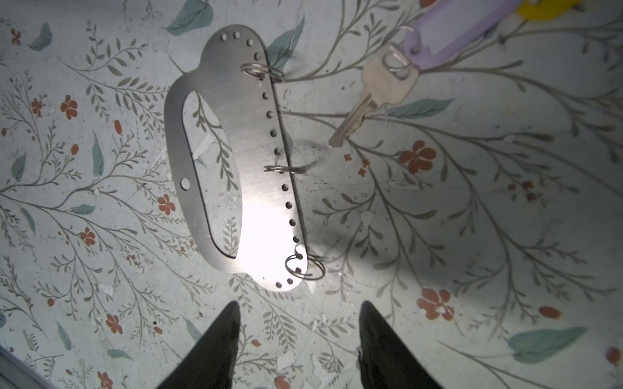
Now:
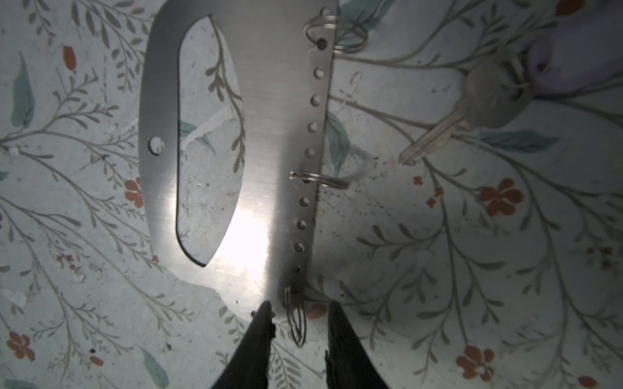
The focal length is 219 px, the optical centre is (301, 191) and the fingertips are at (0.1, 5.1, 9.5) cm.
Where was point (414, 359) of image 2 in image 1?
[381, 305]
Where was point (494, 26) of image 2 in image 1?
[376, 30]
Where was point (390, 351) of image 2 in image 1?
[359, 300]
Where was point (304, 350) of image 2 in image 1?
[293, 307]
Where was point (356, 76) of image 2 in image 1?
[286, 92]
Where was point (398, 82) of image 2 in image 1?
[316, 88]
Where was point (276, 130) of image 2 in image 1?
[251, 144]
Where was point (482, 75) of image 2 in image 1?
[372, 67]
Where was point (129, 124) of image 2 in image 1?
[155, 160]
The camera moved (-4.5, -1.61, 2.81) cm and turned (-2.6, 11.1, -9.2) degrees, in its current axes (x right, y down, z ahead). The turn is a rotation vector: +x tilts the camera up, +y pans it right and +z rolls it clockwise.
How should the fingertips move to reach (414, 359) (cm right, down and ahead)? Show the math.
In image 1: (381, 305)
Lens distortion: small
Without the rotation = (381, 305) rotated by (2.6, -11.1, 9.2) degrees = (318, 296)
Parallax in x = 318 - 414 = -96 px
Pixels from centre = 318 - 301 = 17 px
Depth = (focal length × move right - pixels from centre × move ahead) / parallax = (219 × (-4.5) - 17 × 2.81) / (-96) = (-985.5 - 47.77) / (-96) = -1033.27 / (-96) = 10.8 cm
Right of the camera ≈ 5.7 cm
Down from the camera ≈ 7.8 cm
Offset = (right, down, depth) - fingertips = (5.7, 7.8, 10.8) - (0.1, 5.1, 9.5) = (5.6, 2.7, 1.3) cm
Would the fingertips close on that exact spot? no
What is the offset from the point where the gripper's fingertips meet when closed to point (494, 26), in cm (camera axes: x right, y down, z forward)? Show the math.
In image 1: (376, 30)
Lens distortion: small
Without the rotation = (376, 30) rotated by (2.6, -11.1, 9.2) degrees = (357, 35)
Parallax in x = 357 - 494 = -137 px
Pixels from centre = 357 - 301 = 56 px
Depth = (focal length × move right - pixels from centre × move ahead) / parallax = (219 × (-4.5) - 56 × 2.81) / (-137) = (-985.5 - 157.36) / (-137) = -1142.86 / (-137) = 8.3 cm
Right of the camera ≈ 7.4 cm
Down from the camera ≈ -5.9 cm
Offset = (right, down, depth) - fingertips = (7.4, -5.9, 8.3) - (0.1, 5.1, 9.5) = (7.3, -11.0, -1.2) cm
Would the fingertips close on that exact spot? no
